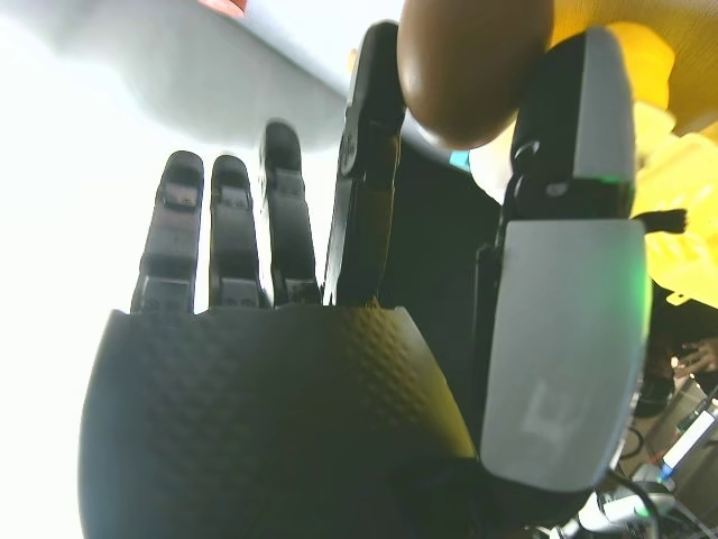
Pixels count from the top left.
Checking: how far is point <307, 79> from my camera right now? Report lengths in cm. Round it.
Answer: approx. 39 centimeters
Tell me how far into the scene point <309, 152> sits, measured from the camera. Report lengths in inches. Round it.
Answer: approx. 17 inches
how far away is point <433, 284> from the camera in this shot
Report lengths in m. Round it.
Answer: approx. 0.73 meters
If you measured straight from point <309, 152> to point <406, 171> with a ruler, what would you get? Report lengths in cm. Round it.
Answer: approx. 36 centimeters
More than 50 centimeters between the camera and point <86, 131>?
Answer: no
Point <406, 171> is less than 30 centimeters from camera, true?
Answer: no
